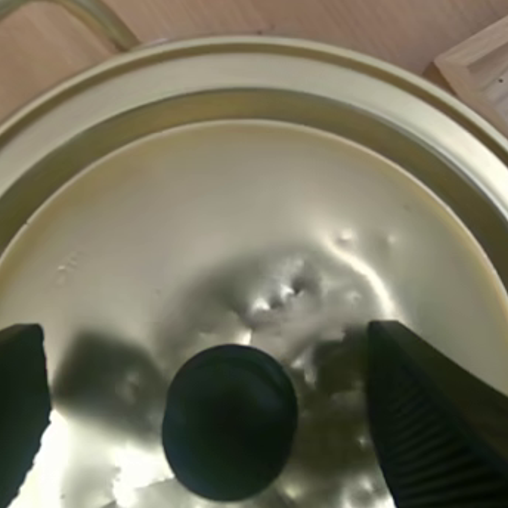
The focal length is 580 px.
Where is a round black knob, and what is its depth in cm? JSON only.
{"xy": [229, 426], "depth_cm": 10.0}
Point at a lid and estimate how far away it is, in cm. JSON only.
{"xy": [272, 195], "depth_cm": 13.7}
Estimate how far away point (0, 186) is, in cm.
13.5
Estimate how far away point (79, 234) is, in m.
0.137
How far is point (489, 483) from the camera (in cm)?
6.4
